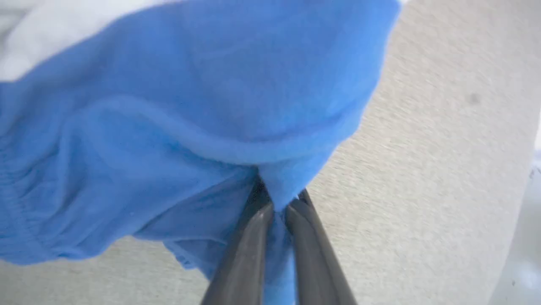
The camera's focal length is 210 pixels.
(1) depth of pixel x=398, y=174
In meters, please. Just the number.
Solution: 0.157
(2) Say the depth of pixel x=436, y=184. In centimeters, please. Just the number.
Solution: 16.6
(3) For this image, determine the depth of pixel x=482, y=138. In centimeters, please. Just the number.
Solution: 17.5
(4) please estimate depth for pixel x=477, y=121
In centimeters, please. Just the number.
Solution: 17.5
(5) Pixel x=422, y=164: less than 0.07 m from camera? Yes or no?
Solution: no
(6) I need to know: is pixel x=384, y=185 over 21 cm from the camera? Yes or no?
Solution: no
